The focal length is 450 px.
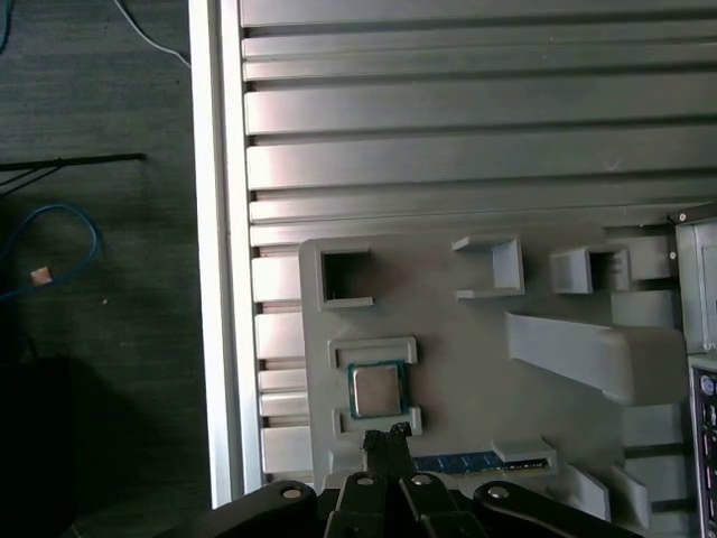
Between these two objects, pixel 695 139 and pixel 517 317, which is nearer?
pixel 517 317

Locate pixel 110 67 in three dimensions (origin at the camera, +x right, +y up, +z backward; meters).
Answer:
(-0.669, 0.562, -1.190)

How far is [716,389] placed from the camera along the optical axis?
11.37 inches

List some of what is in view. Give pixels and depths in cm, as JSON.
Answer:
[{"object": "grey parts fixture", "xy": [469, 370], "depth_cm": 31.0}, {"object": "cpu", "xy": [376, 388], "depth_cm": 29.4}, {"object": "green memory stick", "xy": [458, 461], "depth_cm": 29.9}]

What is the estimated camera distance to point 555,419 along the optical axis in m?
0.310

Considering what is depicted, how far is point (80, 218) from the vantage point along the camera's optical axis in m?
1.175

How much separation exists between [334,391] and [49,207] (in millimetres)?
1215

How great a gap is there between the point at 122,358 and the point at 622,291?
3.861 ft

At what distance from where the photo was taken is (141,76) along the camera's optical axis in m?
1.185

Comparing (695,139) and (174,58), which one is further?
(174,58)

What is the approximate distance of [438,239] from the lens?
31.2cm

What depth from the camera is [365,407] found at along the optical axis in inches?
11.56

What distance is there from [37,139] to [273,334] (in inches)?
49.44

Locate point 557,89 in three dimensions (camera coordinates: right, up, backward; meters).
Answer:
(0.148, 0.137, -0.324)

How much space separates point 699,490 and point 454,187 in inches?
10.65

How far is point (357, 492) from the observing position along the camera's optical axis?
0.102 m

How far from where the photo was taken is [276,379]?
0.314 metres

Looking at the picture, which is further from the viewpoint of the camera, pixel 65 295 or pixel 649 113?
pixel 65 295
